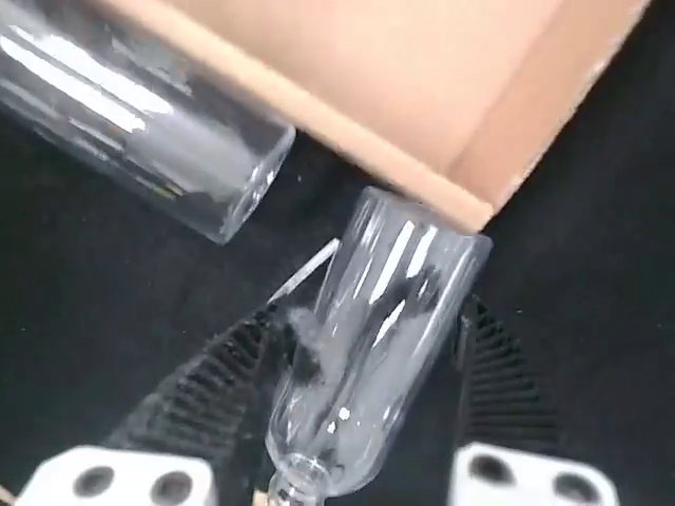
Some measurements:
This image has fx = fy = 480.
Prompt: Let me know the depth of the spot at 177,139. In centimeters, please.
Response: 12.1

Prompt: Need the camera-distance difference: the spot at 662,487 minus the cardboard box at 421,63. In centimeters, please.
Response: 3.4

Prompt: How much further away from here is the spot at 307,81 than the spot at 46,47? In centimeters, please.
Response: 3.7

